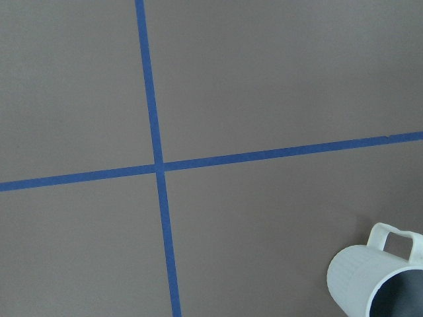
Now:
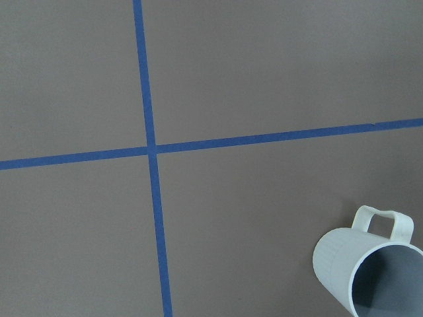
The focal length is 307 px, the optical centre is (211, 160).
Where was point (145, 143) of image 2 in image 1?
[153, 161]
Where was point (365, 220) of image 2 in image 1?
[381, 238]
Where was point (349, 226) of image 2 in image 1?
[365, 244]
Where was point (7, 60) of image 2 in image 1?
[13, 80]
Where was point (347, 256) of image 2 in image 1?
[363, 279]
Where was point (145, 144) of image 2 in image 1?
[153, 162]
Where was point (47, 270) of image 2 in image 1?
[56, 291]
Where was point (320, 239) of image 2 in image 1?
[335, 257]
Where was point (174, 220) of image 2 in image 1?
[183, 239]
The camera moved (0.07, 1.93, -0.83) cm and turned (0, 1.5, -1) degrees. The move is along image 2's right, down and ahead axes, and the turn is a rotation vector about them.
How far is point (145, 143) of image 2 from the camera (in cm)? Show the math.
In image 1: (153, 161)
Lens distortion: small
With the camera's turn undone = (153, 161) rotated by (0, -1.5, 1) degrees = (145, 160)
Disparity in y = 160 - 143 = 17 px
Pixels from centre = 160 - 160 = 0 px
Depth = (focal length * move down - pixels from centre * move ahead) / disparity = (307 * 1.93 - 0 * (-0.83)) / 17 = (592.51 - 0) / 17 = 592.51 / 17 = 34.9 cm
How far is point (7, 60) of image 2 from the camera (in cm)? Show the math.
In image 1: (13, 80)
Lens distortion: small
With the camera's turn undone = (13, 80) rotated by (0, -1.5, 1) degrees = (3, 75)
Disparity in y = 75 - 60 = 15 px
Pixels from centre = 75 - 160 = -85 px
Depth = (focal length * move down - pixels from centre * move ahead) / disparity = (307 * 1.93 - (-85) * (-0.83)) / 15 = (592.51 - 70.55) / 15 = 521.96 / 15 = 34.8 cm
